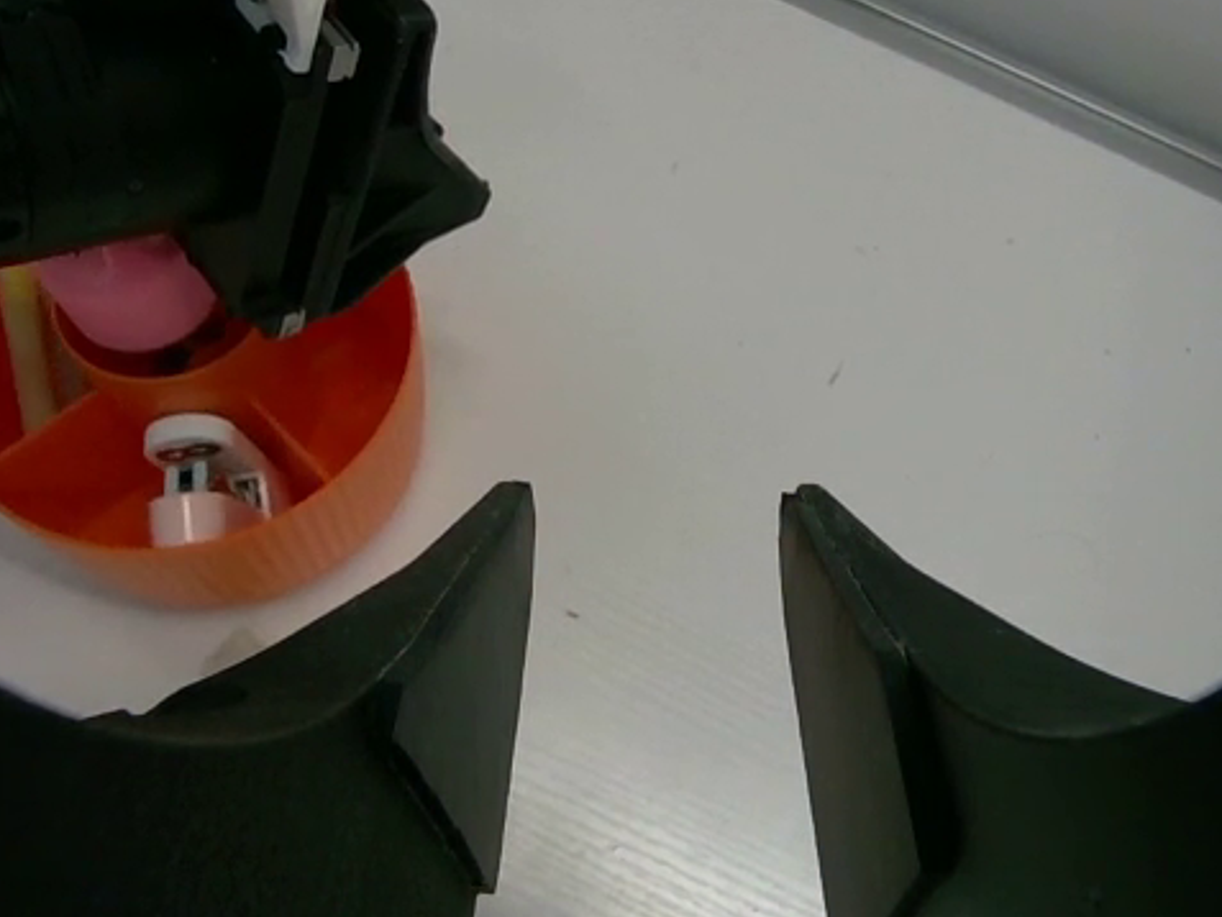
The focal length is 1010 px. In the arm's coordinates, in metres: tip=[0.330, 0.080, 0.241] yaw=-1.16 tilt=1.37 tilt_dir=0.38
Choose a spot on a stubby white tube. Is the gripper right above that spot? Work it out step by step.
Stubby white tube: pixel (193, 464)
Spot straight below the gripper: (560, 758)
Offset right in the picture ≈ -0.122 m
Offset up in the picture ≈ 0.071 m
Picture right, in the arm's axes = (cos(yaw), sin(yaw)) = (cos(-1.16), sin(-1.16)) = (0.399, -0.917)
Picture up, in the arm's axes = (-sin(yaw), cos(yaw)) = (0.917, 0.399)
Move = offset right × picture right + offset up × picture up = -0.122 × (0.399, -0.917) + 0.071 × (0.917, 0.399) = (0.016, 0.140) m
Goal = tip + move = (0.330, 0.080) + (0.016, 0.140) = (0.346, 0.220) m
Length of the move = √(0.016² + 0.140²) = 0.141 m
Lined up (within 0.02 m)? 0.141 ≥ 0.02, so no
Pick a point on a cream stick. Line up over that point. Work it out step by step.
Cream stick: pixel (19, 344)
Spot straight below the gripper: (560, 758)
Offset right in the picture ≈ -0.187 m
Offset up in the picture ≈ 0.113 m
Picture right, in the arm's axes = (cos(yaw), sin(yaw)) = (cos(-1.16), sin(-1.16)) = (0.399, -0.917)
Picture up, in the arm's axes = (-sin(yaw), cos(yaw)) = (0.917, 0.399)
Move = offset right × picture right + offset up × picture up = -0.187 × (0.399, -0.917) + 0.113 × (0.917, 0.399) = (0.029, 0.217) m
Goal = tip + move = (0.330, 0.080) + (0.029, 0.217) = (0.359, 0.297) m
Length of the move = √(0.029² + 0.217²) = 0.219 m
Lined up already (within 0.02 m)? 0.219 ≥ 0.02, so no
